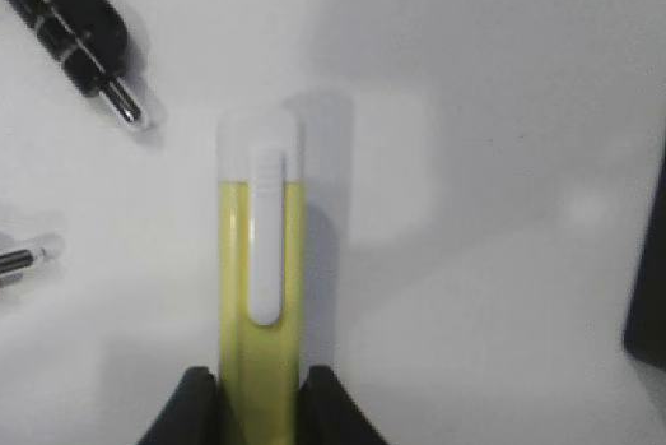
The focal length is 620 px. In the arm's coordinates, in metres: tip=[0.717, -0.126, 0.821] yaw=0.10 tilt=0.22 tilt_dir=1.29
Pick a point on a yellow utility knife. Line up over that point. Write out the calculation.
Yellow utility knife: at (259, 395)
Going straight down, the gripper lands at: (255, 386)
Offset right in the image ≈ -0.001 m
Offset up in the image ≈ 0.003 m
Image right, in the arm's axes = (cos(yaw), sin(yaw)) = (cos(0.10), sin(0.10)) = (0.995, 0.100)
Image up, in the arm's axes = (-sin(yaw), cos(yaw)) = (-0.100, 0.995)
Move = offset right × image right + offset up × image up = -0.001 × (0.995, 0.100) + 0.003 × (-0.100, 0.995) = (-0.001, 0.003) m
Target = tip + move = (0.717, -0.126) + (-0.001, 0.003) = (0.716, -0.123) m
Distance to move = √((-0.001)² + 0.003²) = 0.003 m
Lined up before moving (within 0.02 m)? 0.003 < 0.02, so yes
